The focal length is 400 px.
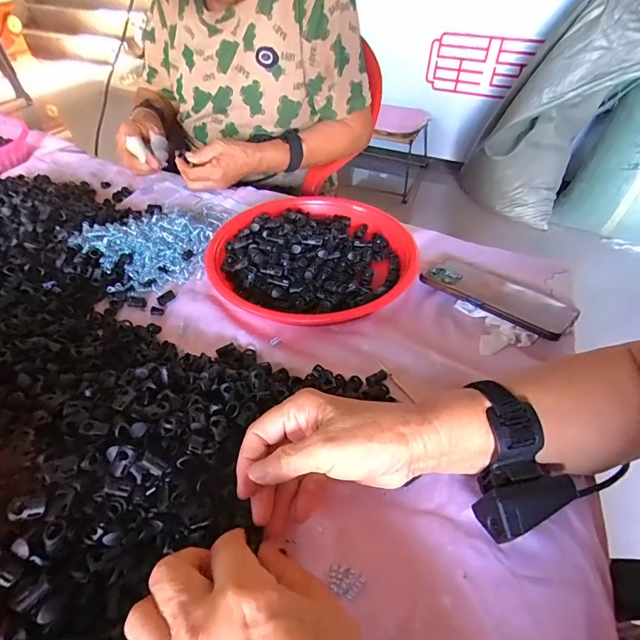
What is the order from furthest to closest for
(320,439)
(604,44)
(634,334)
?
(634,334) > (604,44) > (320,439)

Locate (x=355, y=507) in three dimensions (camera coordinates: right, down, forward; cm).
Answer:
(2.7, 14.2, 30.1)

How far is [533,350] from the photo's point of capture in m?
0.418

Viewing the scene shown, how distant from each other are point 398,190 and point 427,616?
2.071 m

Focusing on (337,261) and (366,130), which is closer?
(337,261)

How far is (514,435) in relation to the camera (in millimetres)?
274

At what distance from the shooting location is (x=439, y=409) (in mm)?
275

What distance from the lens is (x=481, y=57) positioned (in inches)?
61.12

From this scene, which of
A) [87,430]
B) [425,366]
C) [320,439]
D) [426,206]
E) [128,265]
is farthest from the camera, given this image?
[426,206]

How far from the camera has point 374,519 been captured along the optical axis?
297 millimetres

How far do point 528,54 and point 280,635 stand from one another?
1915 millimetres

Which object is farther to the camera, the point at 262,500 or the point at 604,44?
the point at 604,44

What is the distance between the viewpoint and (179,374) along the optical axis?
0.358 meters

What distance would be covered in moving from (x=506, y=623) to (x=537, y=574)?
4.0 cm

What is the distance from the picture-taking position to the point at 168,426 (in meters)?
0.301

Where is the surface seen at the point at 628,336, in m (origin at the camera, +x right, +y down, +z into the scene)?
(1.161, 0.060, 1.500)

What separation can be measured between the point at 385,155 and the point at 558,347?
68.19 inches

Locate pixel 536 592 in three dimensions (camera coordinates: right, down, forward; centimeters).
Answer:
(14.4, 18.1, 26.4)

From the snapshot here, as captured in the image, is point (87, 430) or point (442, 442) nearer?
point (442, 442)

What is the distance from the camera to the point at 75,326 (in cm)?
40.5

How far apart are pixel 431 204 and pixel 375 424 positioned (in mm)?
1711

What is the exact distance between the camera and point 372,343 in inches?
16.22

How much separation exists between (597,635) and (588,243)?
152.1cm
